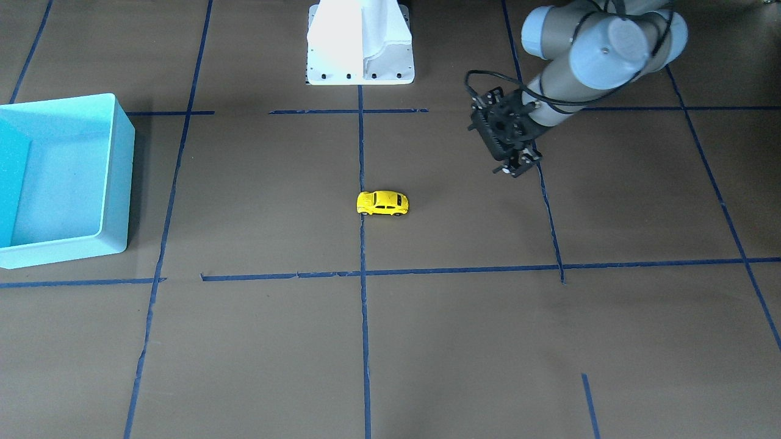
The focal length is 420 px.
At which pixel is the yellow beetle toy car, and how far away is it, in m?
(395, 203), 0.866 m
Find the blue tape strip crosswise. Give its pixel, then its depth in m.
(706, 264), 0.876 m
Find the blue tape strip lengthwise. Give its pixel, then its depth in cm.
(367, 406), 73.5 cm
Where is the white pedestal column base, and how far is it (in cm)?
(349, 42), 100.4 cm
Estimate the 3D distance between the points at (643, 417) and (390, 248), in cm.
54.8
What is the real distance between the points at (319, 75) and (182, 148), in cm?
35.5
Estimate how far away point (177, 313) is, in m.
0.786
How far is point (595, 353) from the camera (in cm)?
78.5
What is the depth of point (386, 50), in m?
1.057
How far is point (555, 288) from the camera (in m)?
0.840
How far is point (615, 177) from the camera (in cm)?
95.3
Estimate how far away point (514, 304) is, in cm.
81.8
